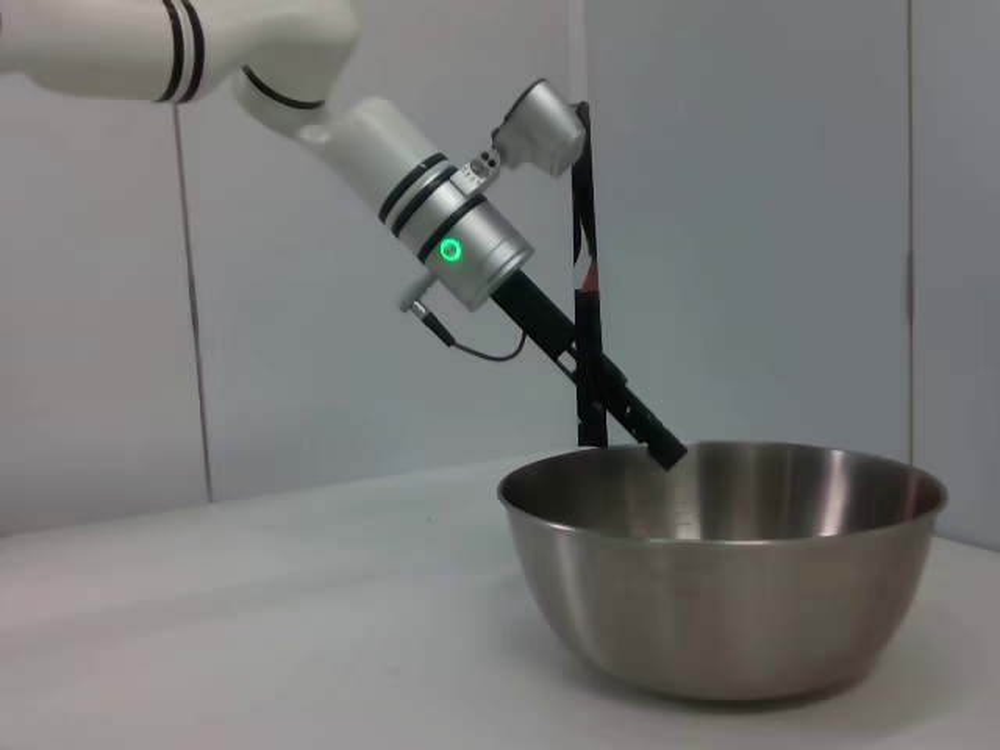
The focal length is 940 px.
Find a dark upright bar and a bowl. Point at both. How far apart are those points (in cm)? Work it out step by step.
Dark upright bar: pixel (589, 266), depth: about 105.0 cm
Bowl: pixel (735, 594), depth: about 39.8 cm
Difference across the image: about 21.4 cm
Depth difference = 105.0 - 39.8 = 65.2 cm
Straight-line distance = sqrt(difference across the image^2 + depth difference^2) = sqrt(21.4^2 + 65.2^2) = 68.6 cm
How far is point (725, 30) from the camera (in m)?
0.814
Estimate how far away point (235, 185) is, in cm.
85.3
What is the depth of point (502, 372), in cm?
100.9
